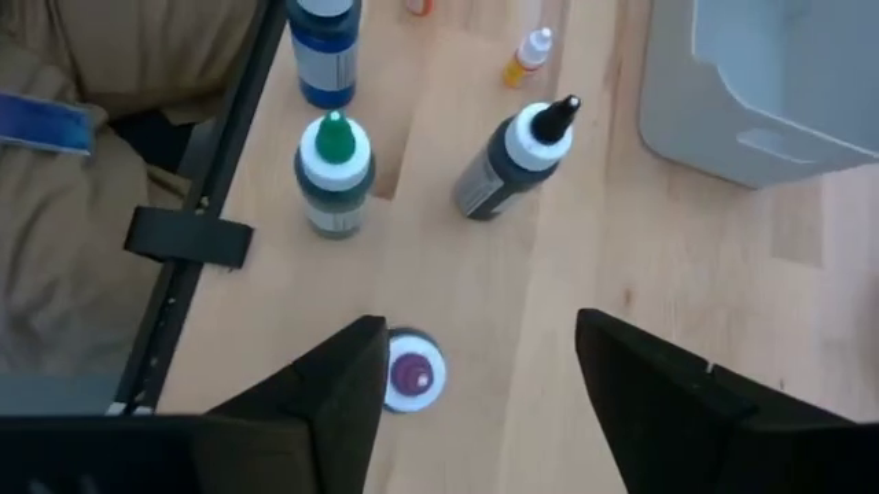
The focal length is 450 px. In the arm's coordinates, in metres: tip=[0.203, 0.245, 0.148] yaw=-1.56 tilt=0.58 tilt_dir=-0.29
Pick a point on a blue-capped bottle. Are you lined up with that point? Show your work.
Blue-capped bottle: pixel (331, 84)
Where the gripper would land: (410, 329)
Offset right in the picture ≈ -0.050 m
Offset up in the picture ≈ 0.132 m
Picture right, in the arm's axes = (cos(yaw), sin(yaw)) = (cos(-1.56), sin(-1.56)) = (0.011, -1.000)
Picture up, in the arm's axes = (-sin(yaw), cos(yaw)) = (1.000, 0.011)
Move = offset right × picture right + offset up × picture up = -0.050 × (0.011, -1.000) + 0.132 × (1.000, 0.011) = (0.131, 0.051) m
Target = tip + move = (0.203, 0.245) + (0.131, 0.051) = (0.334, 0.296) m
Length of the move = √(0.131² + 0.051²) = 0.141 m
Lined up (within 0.02 m)? 0.141 ≥ 0.02, so no
